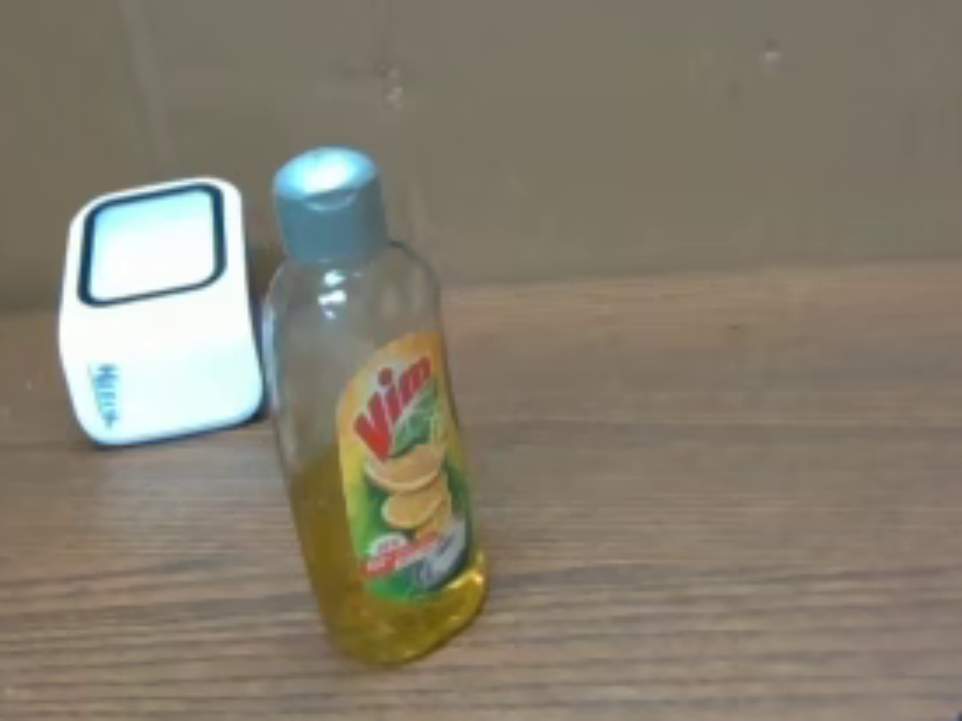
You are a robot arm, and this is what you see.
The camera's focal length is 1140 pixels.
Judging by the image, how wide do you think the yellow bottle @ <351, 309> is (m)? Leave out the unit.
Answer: 0.055
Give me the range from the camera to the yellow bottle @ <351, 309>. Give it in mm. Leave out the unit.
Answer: 330
